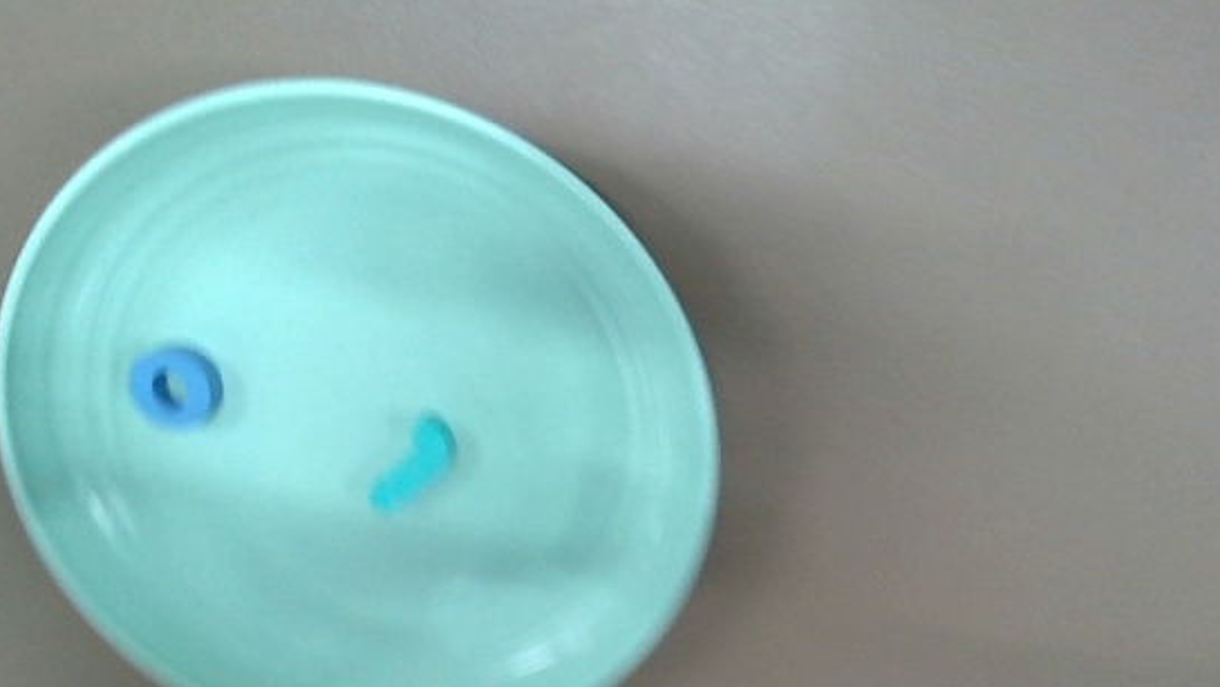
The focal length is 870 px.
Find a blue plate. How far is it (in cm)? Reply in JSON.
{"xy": [354, 417], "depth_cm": 25.1}
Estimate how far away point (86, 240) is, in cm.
22.1
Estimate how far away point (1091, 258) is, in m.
0.227
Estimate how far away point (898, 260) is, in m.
0.230
